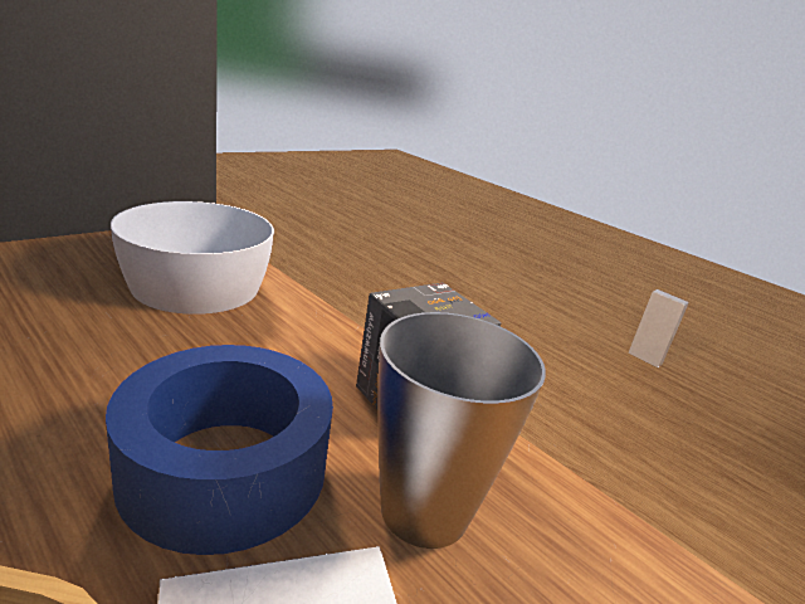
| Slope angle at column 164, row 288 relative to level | 77 deg |
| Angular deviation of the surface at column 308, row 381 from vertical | 90 deg |
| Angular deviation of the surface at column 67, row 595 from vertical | 89 deg |
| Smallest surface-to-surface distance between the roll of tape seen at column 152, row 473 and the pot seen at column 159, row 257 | 4.7 in |
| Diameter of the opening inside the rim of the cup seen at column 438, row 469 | 3.0 in |
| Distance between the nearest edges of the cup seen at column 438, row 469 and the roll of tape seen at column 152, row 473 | 1.0 in |
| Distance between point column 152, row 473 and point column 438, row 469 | 5.0 in |
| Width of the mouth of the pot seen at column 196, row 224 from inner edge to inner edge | 5.1 in |
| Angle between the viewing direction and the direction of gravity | 64 deg |
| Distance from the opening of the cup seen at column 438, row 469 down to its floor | 3.9 in |
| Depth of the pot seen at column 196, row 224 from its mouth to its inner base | 2.2 in |
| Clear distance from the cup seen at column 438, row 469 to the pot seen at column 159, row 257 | 8.3 in |
